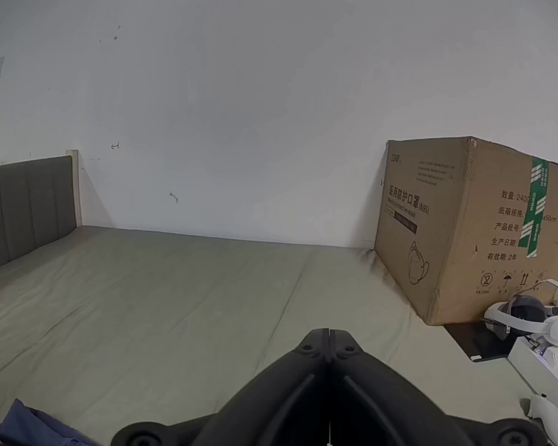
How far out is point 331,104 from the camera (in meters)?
1.040

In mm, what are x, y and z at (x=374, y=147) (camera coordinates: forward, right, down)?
(1075, 404, -329)

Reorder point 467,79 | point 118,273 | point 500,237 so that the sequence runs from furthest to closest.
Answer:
point 467,79 > point 118,273 > point 500,237

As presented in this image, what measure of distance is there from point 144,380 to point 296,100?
1.062 metres

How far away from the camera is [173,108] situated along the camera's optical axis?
1.079 m

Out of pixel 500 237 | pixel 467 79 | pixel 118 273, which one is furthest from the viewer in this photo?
pixel 467 79

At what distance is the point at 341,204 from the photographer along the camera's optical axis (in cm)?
115.1

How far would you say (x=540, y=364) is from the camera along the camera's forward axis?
1.047 ft

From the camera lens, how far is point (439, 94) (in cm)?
97.7

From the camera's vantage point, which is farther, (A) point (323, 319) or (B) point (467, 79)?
(B) point (467, 79)

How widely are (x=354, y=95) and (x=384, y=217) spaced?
541 mm

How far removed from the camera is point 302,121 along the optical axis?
1068 mm

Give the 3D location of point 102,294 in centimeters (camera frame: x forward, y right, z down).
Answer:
(65.0, -50.4, 19.6)

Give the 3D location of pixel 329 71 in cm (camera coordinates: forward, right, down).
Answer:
(100.1, 19.0, -63.6)

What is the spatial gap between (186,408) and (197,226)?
3.015 ft

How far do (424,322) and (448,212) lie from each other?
0.304 m

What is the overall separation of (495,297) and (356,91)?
0.940 meters

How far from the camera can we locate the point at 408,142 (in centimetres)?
85.6

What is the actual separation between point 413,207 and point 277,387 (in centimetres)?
83.8

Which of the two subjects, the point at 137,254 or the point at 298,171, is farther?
the point at 298,171

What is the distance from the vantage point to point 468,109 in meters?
0.978

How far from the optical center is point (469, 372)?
413mm

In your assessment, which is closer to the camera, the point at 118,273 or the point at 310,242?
the point at 118,273
